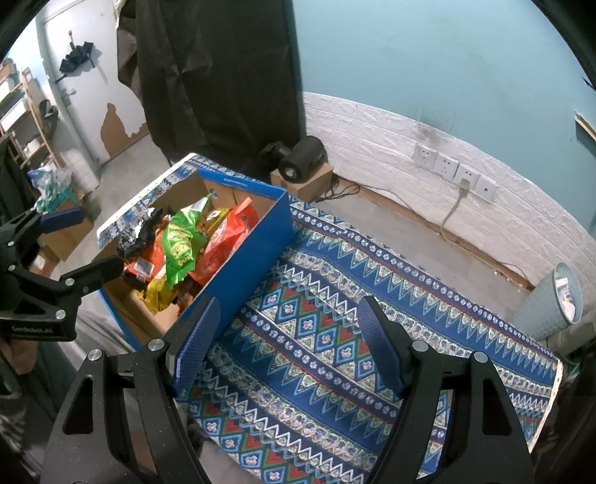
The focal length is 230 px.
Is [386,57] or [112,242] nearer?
[112,242]

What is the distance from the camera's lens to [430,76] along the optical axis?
0.45 meters

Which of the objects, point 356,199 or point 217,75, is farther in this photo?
point 356,199

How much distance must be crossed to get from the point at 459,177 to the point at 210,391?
87.6 centimetres

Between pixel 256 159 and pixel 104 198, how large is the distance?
1.38 metres

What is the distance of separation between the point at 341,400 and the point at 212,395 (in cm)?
17.3

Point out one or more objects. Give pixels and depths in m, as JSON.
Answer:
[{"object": "bare patterned cloth", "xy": [335, 298], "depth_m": 0.326}]

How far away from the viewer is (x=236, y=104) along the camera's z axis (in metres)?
0.64

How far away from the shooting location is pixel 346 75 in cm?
62.7

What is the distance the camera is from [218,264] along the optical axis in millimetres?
270

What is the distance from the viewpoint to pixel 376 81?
1.891 feet

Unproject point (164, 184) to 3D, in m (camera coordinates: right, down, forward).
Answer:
(-0.349, -0.162, 0.562)

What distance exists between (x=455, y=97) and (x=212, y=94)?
2.404ft

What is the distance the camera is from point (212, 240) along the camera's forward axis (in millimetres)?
280

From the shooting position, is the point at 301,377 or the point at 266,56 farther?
the point at 266,56

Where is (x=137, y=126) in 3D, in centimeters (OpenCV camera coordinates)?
(-160.8, -123.1, 181.5)

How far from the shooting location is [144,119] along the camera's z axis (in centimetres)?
183.9

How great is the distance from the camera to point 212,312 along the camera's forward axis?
97 mm
